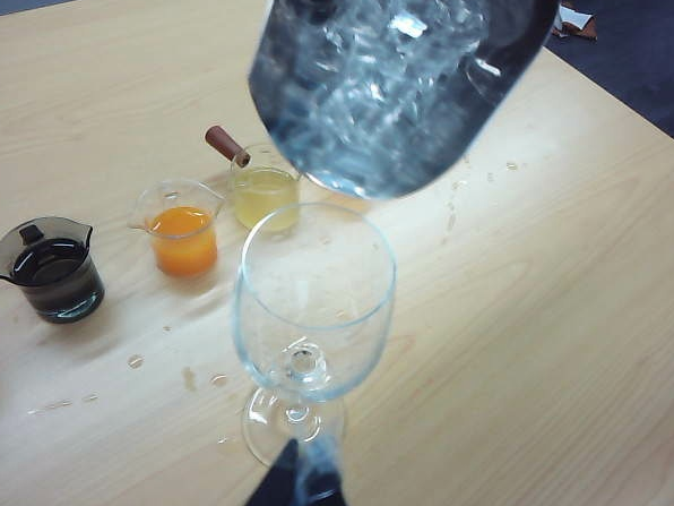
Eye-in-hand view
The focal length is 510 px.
Next, the distance between the point at pixel <513, 50> and the goblet at pixel <313, 311>. Give it in mm.
~260 millimetres
Compute the depth of the goblet at pixel <313, 311> in camera coordinates. Give it in mm.
Close to 426 millimetres.
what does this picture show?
a wooden table with an empty stemmed glass, three small cups of different coloured liquids, and a container of what looks like ice held over the glass.
What distance is the point at pixel <513, 50> from the camera at in mm?
Looks like 232 millimetres.
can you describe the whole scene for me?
an empty stemmed glass stands on a light wooden table, with a container of what looks like ice tilted above it. three small cups with spouts sit to the left, holding dark, orange and pale yellow liquids. there are a few drops of liquid spilled on the table.
Tell me the distance from the viewpoint to the spot at <405, 456>. Give it in mm.
It's roughly 365 millimetres from the lens.
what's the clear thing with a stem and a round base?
it's an empty wine glass.
